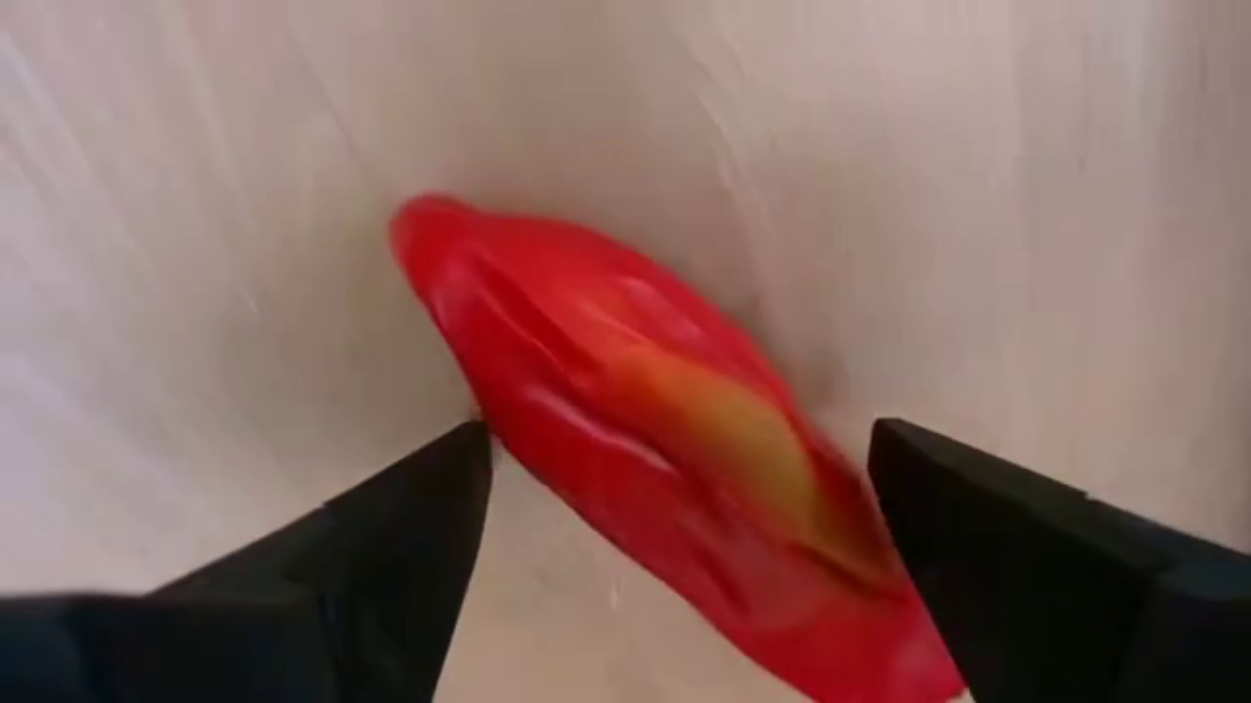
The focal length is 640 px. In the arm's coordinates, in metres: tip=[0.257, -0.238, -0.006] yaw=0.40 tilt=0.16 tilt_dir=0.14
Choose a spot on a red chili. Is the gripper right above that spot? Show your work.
Red chili: pixel (655, 440)
Where the gripper would land: (683, 459)
Offset right in the image ≈ -0.008 m
Offset up in the image ≈ 0.012 m
Image right, in the arm's axes = (cos(yaw), sin(yaw)) = (cos(0.40), sin(0.40)) = (0.921, 0.389)
Image up, in the arm's axes = (-sin(yaw), cos(yaw)) = (-0.389, 0.921)
Move = offset right × image right + offset up × image up = -0.008 × (0.921, 0.389) + 0.012 × (-0.389, 0.921) = (-0.012, 0.008) m
New position = tip + move = (0.257, -0.238) + (-0.012, 0.008) = (0.245, -0.230) m
Distance to move = √((-0.012)² + 0.008²) = 0.014 m
Lined up (within 0.02 m)? 0.014 < 0.02, so yes
